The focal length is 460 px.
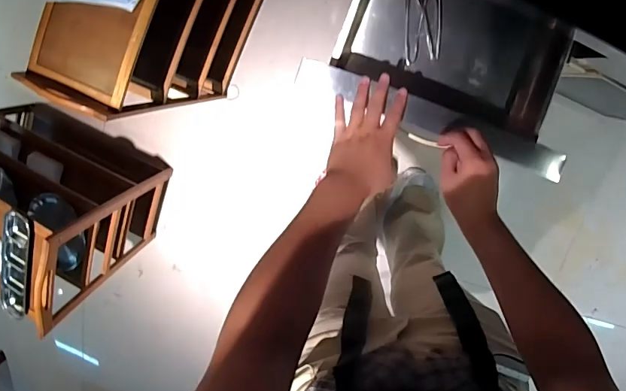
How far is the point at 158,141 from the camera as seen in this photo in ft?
4.802

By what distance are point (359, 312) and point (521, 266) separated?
0.212m

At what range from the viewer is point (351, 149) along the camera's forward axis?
1.797ft

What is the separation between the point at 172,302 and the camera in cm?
158.4

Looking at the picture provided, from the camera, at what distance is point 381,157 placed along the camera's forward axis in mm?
542

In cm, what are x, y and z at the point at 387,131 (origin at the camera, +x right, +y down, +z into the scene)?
(9.1, -7.9, 56.0)

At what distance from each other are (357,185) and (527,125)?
13.61 inches

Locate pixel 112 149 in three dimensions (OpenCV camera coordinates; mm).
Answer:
(-660, -147, 1401)

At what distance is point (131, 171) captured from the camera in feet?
4.348

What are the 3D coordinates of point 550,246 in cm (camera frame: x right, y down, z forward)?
(74.9, 16.3, 131.9)

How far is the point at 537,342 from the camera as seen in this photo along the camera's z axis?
399 mm

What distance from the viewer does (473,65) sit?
2.217 ft

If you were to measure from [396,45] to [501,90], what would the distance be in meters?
0.183

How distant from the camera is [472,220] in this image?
1.696ft

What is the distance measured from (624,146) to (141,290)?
1758 millimetres

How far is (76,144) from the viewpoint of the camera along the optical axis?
138.7 centimetres
